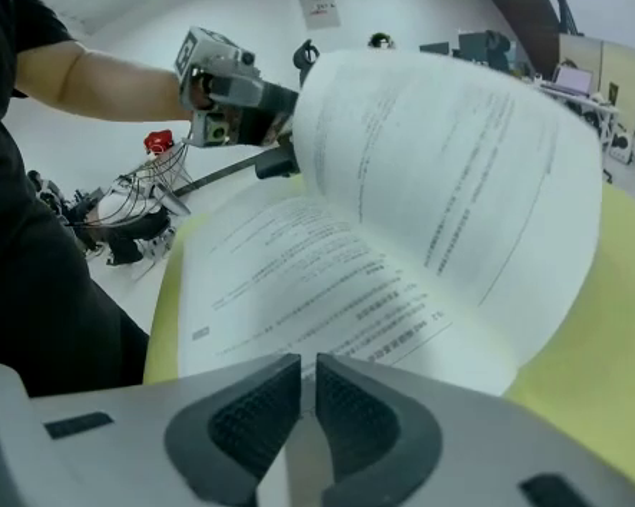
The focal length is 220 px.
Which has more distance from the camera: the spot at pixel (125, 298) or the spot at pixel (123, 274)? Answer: spot at pixel (123, 274)
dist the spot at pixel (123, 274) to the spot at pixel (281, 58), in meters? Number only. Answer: 3.18
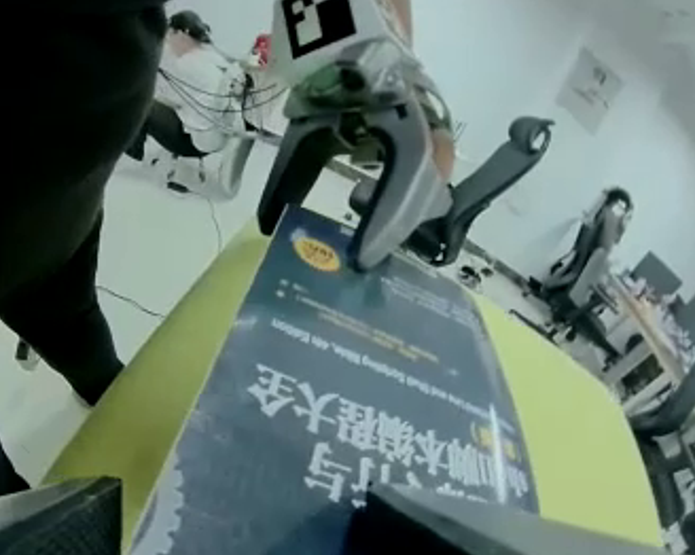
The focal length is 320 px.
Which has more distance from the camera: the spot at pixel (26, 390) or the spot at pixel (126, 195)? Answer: spot at pixel (126, 195)
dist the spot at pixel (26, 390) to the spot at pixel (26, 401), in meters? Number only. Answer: 0.03
